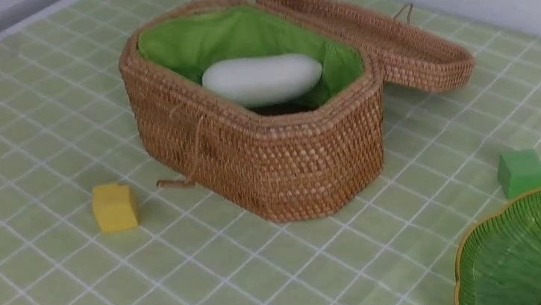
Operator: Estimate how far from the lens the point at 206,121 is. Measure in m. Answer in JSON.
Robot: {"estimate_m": 0.632}
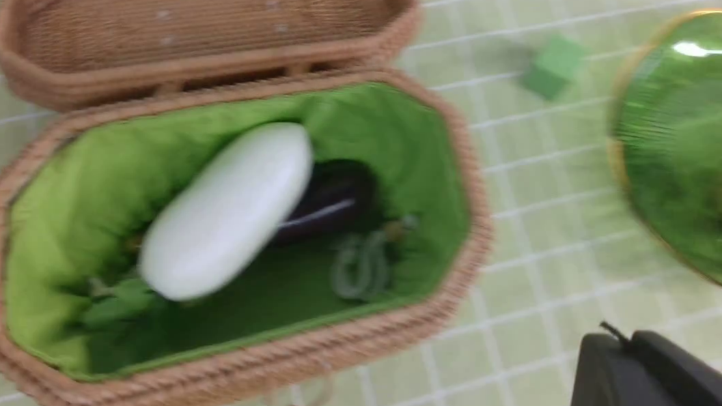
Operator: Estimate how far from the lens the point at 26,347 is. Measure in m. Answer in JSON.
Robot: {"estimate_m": 0.309}
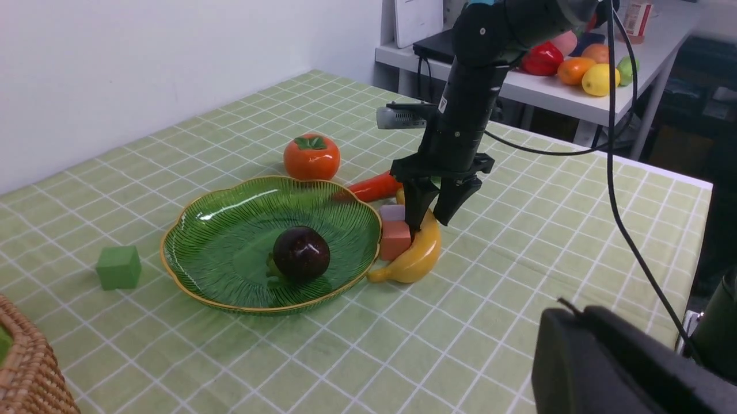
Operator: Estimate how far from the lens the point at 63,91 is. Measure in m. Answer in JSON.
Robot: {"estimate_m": 0.671}
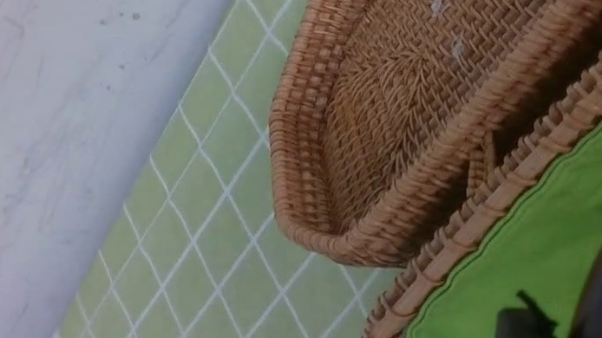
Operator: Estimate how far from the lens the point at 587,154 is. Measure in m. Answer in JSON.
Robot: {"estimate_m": 0.189}
